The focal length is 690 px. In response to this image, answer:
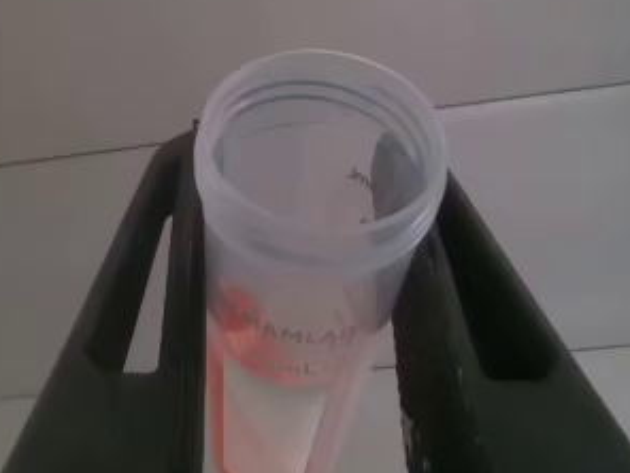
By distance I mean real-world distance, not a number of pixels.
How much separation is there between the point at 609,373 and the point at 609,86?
0.438m

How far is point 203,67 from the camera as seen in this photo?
3.670ft

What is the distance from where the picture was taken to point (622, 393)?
1096mm

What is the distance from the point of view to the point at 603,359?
1.104 meters

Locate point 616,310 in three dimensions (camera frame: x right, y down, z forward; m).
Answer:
(0.458, 0.110, 1.128)

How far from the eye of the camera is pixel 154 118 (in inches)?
44.26

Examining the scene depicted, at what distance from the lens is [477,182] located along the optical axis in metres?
1.119

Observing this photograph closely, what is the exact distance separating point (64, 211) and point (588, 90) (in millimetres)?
863

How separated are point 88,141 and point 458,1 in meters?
0.647

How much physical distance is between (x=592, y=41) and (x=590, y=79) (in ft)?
0.195

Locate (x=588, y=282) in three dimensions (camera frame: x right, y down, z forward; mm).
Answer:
(417, 68, 1127)

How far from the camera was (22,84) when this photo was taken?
1126 millimetres

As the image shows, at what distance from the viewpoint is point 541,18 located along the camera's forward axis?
43.50 inches

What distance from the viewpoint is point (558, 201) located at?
1.121m

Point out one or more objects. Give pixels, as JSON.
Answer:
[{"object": "tube", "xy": [309, 278]}]
